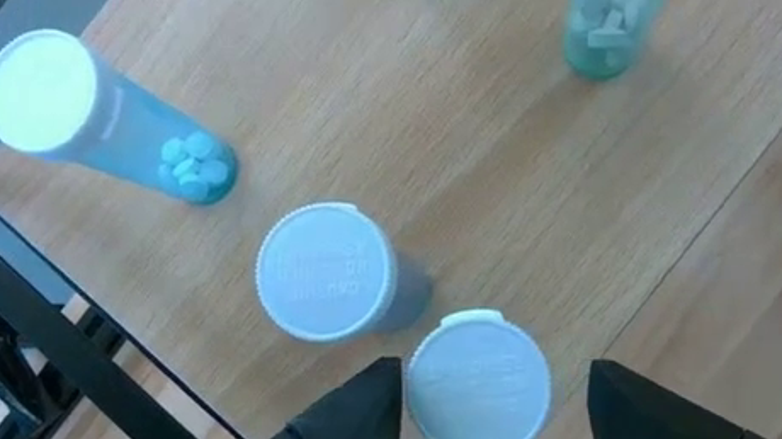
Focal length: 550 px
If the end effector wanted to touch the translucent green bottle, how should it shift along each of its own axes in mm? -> right 34 mm, up 78 mm, forward 72 mm
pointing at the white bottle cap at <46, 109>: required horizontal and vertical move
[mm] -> left 89 mm, up 52 mm
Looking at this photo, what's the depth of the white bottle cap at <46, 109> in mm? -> 104 mm
